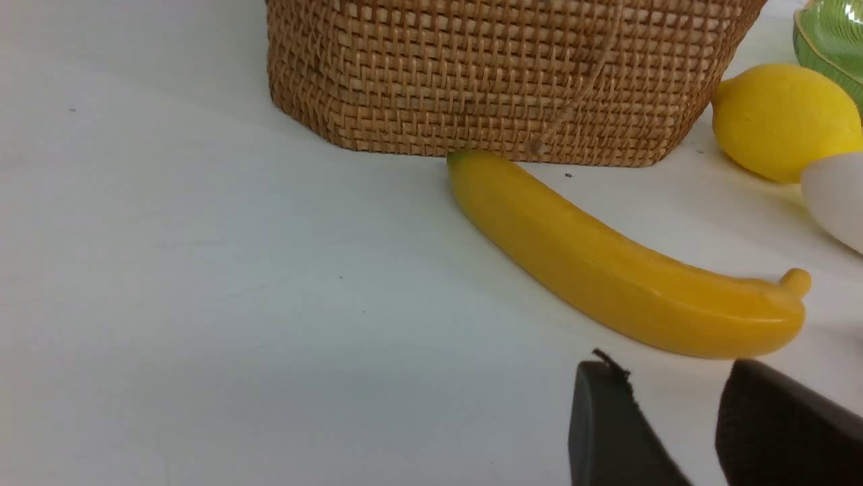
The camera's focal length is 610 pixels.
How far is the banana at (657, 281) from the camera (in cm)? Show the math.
True size ≈ 15.4 cm
Endpoints: (461, 208), (796, 333)
Size in the image = √((796 − 461)² + (333 − 208)²) = 358 px
Distance from the camera = focal length × true size / size in the image = 610 × 15.4 / 358 = 26.2 cm
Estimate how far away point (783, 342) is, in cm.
25.6
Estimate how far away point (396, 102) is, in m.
0.299
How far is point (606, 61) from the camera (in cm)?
29.2
